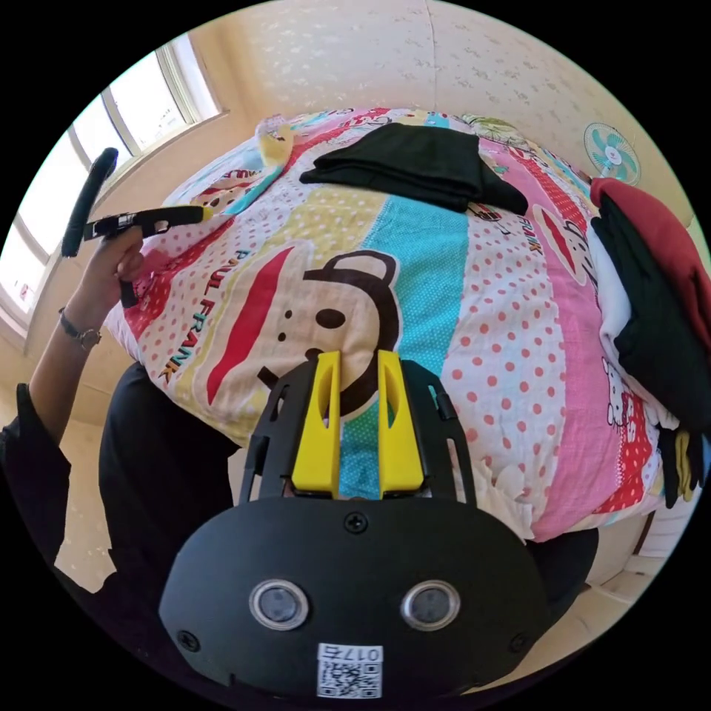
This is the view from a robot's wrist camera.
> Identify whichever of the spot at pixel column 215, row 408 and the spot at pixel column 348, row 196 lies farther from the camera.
spot at pixel column 348, row 196
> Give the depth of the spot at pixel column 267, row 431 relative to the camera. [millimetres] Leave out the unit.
74
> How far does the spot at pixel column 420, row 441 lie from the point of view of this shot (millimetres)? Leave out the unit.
71
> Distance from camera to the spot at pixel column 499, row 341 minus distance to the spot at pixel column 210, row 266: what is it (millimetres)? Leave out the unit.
-55
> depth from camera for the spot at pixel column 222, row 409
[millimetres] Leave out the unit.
144
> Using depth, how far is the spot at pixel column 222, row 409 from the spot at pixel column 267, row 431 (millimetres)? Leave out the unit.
100
